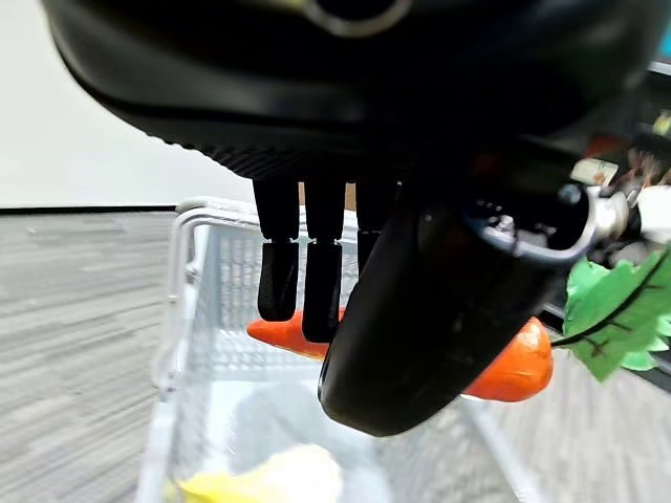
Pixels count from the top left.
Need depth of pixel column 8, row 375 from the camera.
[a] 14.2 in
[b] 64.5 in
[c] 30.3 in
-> c
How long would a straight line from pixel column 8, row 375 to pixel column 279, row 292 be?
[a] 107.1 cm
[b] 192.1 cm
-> a
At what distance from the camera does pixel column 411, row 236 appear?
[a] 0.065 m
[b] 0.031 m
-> a
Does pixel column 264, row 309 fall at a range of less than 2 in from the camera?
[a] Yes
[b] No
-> b
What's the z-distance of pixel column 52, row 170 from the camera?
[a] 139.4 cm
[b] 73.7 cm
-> a
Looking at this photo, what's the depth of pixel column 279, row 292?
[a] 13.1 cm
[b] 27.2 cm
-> a
